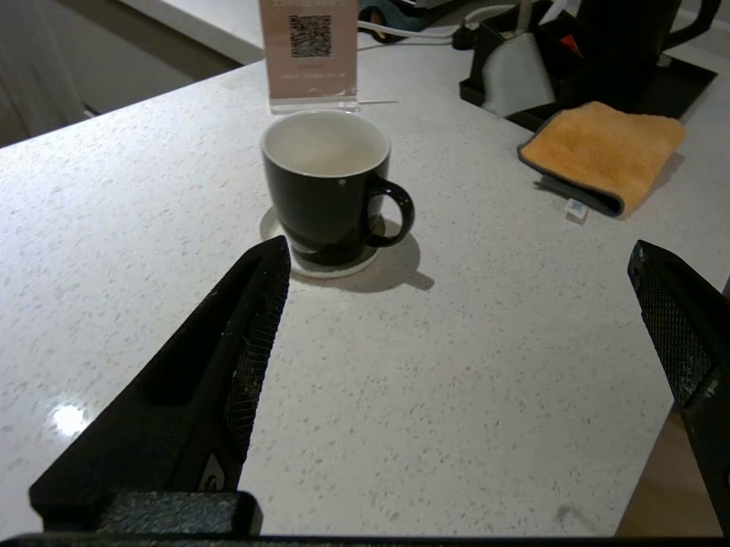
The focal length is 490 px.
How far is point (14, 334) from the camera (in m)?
0.327
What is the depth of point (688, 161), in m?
0.578
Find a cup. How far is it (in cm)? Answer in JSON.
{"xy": [328, 187], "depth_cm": 33.3}
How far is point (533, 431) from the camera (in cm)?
32.3
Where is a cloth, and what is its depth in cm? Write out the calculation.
Pixel: (605, 151)
Edges: (555, 115), (660, 174)
Apparent size = √((660 − 555)² + (174 − 115)²) = 120 px
True size ≈ 13.0 cm
Distance from the camera = focal length × true size ÷ apparent size = 490 × 13.0 ÷ 120 = 53.1 cm
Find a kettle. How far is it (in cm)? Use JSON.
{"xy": [633, 34], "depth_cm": 65.1}
